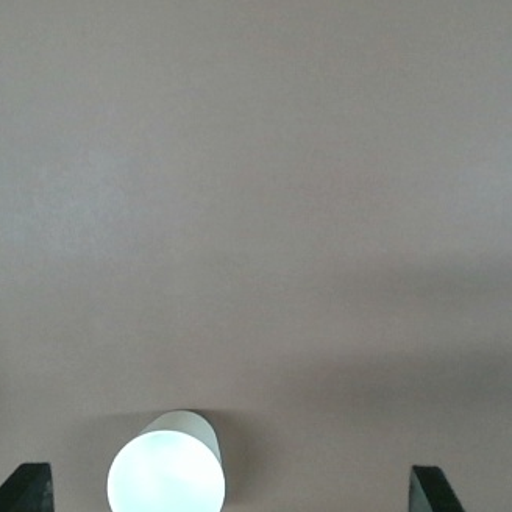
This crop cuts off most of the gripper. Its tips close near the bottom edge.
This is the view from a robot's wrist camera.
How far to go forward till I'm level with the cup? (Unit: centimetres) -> 22.1 cm
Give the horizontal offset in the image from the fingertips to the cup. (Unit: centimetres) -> left: 5.8 cm
